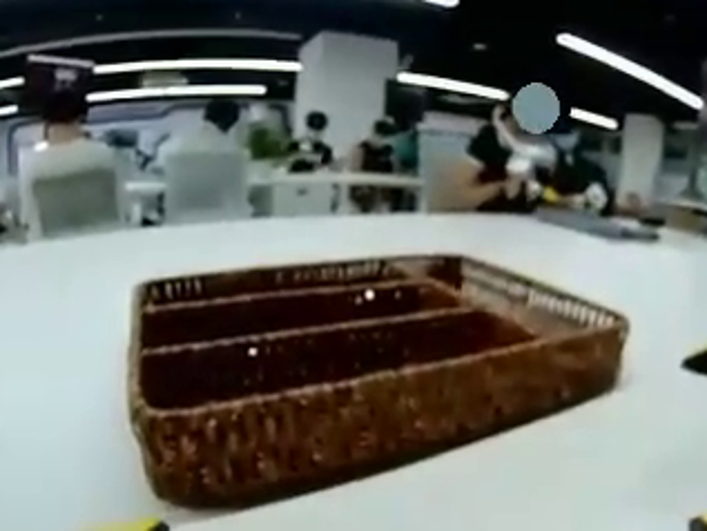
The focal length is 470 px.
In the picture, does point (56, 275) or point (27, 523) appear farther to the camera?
point (56, 275)

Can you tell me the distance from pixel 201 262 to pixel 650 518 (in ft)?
2.10

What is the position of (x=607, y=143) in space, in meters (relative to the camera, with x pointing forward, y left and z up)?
(4.007, -2.399, 1.247)

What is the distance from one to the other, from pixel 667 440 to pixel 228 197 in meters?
2.25

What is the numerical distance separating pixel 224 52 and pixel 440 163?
11.311 feet

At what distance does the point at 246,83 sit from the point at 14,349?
457.3cm

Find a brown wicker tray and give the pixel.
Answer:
(369, 362)

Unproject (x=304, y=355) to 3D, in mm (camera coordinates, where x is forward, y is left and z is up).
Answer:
(295, 31, -56)

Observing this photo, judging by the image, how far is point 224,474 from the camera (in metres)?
0.20

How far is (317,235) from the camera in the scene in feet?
2.99

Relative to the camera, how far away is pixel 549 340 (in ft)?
0.90

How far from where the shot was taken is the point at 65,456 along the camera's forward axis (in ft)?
0.72

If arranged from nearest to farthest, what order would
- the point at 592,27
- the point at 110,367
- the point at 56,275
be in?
the point at 110,367, the point at 56,275, the point at 592,27

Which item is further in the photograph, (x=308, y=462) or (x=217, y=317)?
(x=217, y=317)

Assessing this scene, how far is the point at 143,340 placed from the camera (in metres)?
0.30

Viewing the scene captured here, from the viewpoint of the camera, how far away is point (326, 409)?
0.21 metres

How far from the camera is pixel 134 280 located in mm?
584

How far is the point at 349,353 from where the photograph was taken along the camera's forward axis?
0.31m
